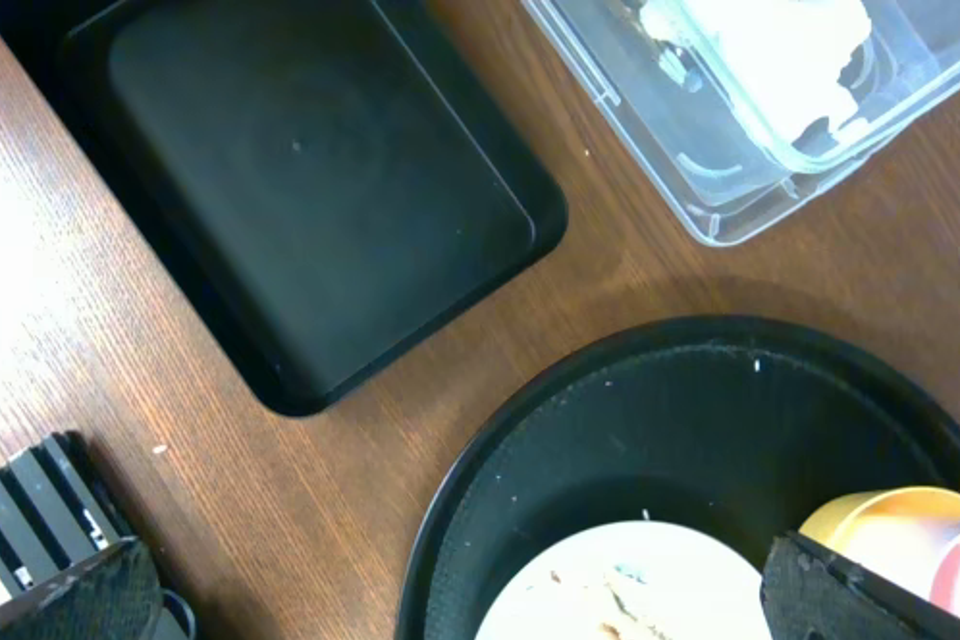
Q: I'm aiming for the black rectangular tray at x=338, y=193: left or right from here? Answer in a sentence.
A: Aligning the TCP with the black rectangular tray at x=338, y=193 requires a shift to the left.
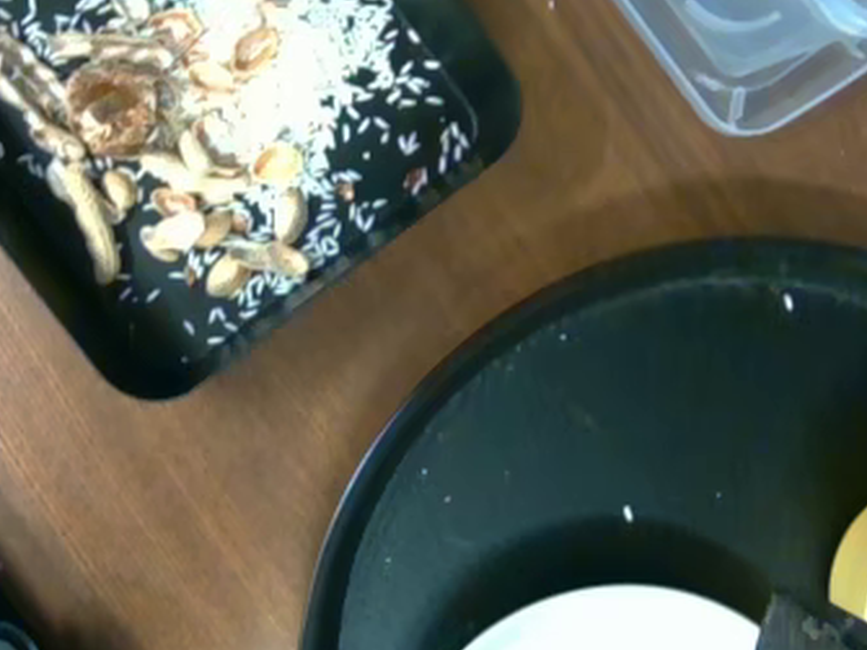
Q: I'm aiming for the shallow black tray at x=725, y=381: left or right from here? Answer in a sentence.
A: Aligning the TCP with the shallow black tray at x=725, y=381 requires a shift to the right.
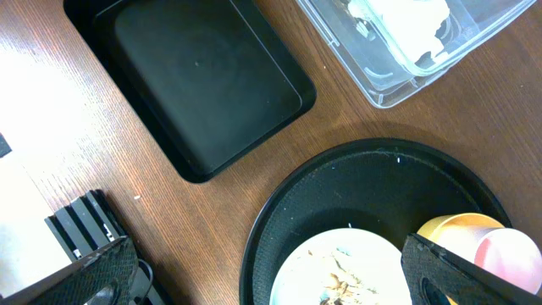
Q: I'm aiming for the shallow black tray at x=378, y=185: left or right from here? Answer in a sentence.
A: Aligning the TCP with the shallow black tray at x=378, y=185 requires a shift to the right.
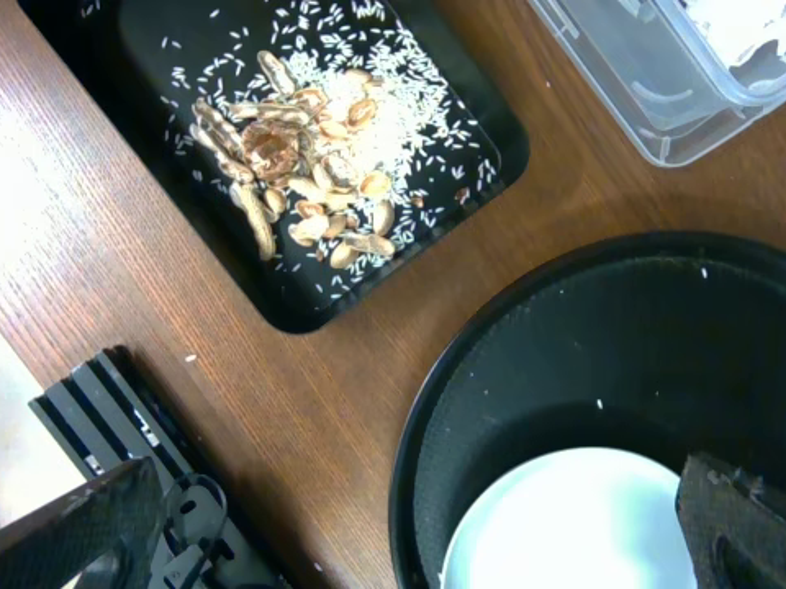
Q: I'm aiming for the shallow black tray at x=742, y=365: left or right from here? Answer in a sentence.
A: Aligning the TCP with the shallow black tray at x=742, y=365 requires a shift to the right.
